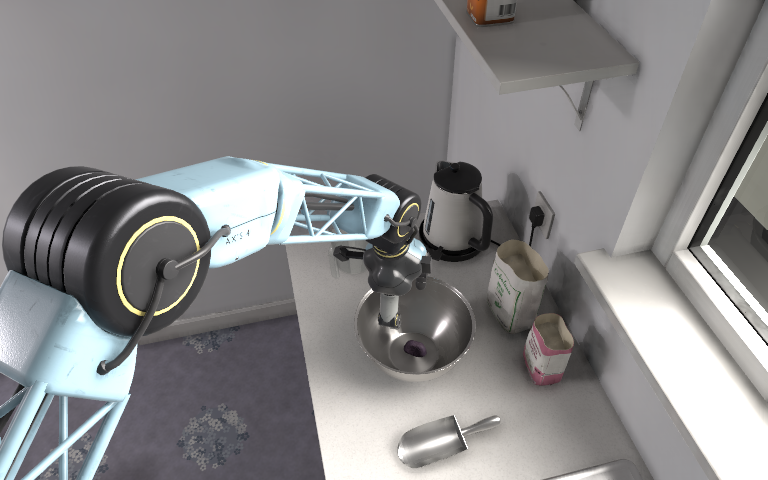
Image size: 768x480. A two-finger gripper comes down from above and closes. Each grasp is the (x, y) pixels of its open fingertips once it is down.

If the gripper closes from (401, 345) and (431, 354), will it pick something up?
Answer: Yes

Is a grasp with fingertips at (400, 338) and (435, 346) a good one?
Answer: No

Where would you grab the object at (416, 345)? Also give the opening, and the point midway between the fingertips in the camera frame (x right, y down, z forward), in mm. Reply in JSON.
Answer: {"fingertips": [[396, 350], [434, 354]], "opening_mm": 87, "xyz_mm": [72, 255, 1339]}

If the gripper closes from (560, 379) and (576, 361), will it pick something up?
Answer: No

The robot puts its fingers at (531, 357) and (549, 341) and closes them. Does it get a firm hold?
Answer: Yes

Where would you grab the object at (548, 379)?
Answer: [[524, 338], [548, 344]]

